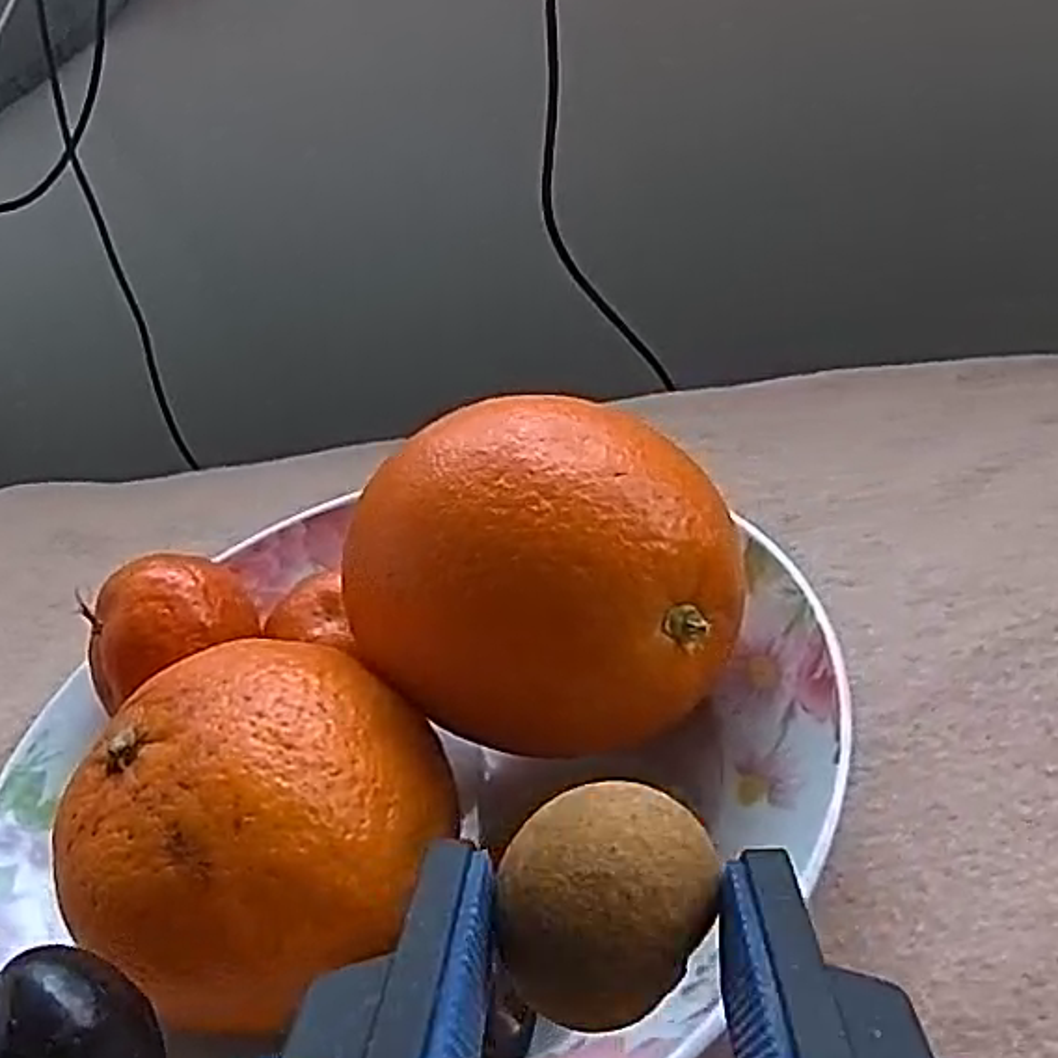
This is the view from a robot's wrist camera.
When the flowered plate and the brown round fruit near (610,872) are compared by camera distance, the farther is the flowered plate.
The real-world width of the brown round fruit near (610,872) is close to 2 centimeters.
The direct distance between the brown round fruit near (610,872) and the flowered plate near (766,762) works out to 8 centimeters.
